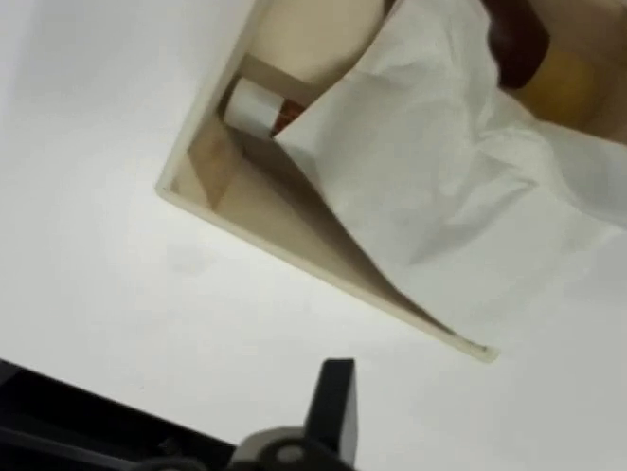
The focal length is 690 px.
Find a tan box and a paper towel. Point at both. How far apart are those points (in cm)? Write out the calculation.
Tan box: at (234, 181), depth ≈ 24.9 cm
Paper towel: at (478, 195), depth ≈ 23.1 cm
Gap across the image ≈ 8.6 cm
Depth gap = 24.9 - 23.1 = 1.8 cm
Distance = √(gap across the image² + depth gap²) = √(8.6² + 1.8²) = 8.8 cm
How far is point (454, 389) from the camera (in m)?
0.34
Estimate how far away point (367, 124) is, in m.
0.24
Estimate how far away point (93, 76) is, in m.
0.26
